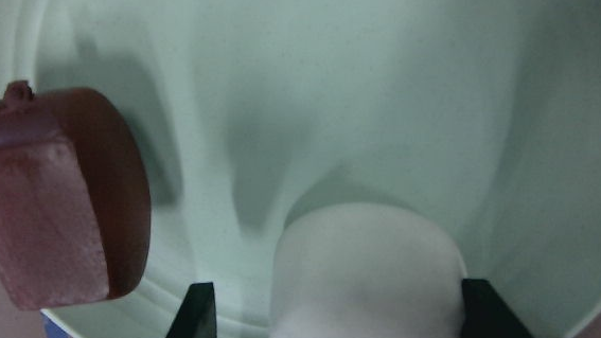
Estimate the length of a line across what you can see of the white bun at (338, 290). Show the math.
Real span ~ 5.5 cm
Edge pixels: (271, 290), (460, 290)
Span in pixels = 460 - 271 = 189 px
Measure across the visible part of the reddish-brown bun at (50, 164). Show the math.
Real span ~ 6.2 cm
Edge pixels: (26, 82), (92, 302)
Span in pixels = sqrt((92 - 26)**2 + (302 - 82)**2) = 230 px
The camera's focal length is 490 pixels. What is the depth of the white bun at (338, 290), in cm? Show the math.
Depth = focal length * real span / span in pixels = 490 * 5.5 / 189 = 14.3 cm
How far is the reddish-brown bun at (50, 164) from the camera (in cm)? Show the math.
Depth = focal length * real span / span in pixels = 490 * 6.2 / 230 = 13.2 cm
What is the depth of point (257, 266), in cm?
17.4
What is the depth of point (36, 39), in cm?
14.3
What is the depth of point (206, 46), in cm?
14.2
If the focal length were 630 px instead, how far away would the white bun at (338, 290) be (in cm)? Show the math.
Depth = focal length * real span / span in pixels = 630 * 5.5 / 189 = 18.3 cm
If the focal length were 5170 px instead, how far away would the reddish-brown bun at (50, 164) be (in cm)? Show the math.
Depth = focal length * real span / span in pixels = 5170 * 6.2 / 230 = 139.4 cm
